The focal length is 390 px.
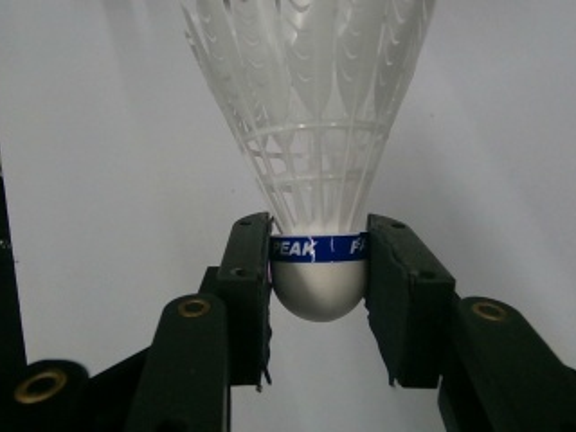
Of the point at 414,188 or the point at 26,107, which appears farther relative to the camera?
the point at 26,107

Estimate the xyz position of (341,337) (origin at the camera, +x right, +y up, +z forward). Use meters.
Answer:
(0.026, -0.060, 0.195)

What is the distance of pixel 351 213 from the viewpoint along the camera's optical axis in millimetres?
90

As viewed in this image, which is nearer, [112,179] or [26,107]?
[112,179]

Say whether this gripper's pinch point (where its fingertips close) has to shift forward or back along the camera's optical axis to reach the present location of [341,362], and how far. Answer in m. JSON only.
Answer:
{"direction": "forward", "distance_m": 0.079}

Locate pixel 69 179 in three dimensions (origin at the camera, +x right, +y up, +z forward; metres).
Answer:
(-0.136, 0.023, 0.238)

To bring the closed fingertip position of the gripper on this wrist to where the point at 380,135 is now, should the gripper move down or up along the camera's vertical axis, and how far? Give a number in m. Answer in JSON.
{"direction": "up", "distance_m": 0.024}

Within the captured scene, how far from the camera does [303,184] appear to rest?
3.40 inches

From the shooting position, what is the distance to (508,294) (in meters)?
0.197

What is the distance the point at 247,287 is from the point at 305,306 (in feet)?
0.077

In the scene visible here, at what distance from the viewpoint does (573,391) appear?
0.052 m

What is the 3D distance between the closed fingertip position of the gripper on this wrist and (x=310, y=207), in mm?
26

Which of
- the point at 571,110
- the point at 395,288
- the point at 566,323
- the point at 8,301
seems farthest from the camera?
the point at 8,301

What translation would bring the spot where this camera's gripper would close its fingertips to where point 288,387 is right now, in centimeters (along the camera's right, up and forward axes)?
(-0.6, -7.7, 7.7)

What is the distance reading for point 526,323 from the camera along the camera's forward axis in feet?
0.215

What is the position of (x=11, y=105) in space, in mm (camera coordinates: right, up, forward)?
(-189, 76, 261)

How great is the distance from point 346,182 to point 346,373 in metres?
0.133

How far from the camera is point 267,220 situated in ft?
0.330

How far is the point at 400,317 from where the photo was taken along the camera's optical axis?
0.076m

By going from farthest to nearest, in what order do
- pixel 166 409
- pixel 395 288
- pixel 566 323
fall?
pixel 566 323, pixel 395 288, pixel 166 409

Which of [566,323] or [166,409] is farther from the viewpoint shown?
[566,323]

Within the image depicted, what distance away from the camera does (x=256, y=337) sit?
73 millimetres

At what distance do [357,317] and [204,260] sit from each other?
0.087 meters

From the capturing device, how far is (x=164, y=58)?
0.264m

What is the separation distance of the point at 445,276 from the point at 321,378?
135mm

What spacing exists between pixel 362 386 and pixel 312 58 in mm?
161

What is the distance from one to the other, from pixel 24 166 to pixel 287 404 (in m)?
0.215
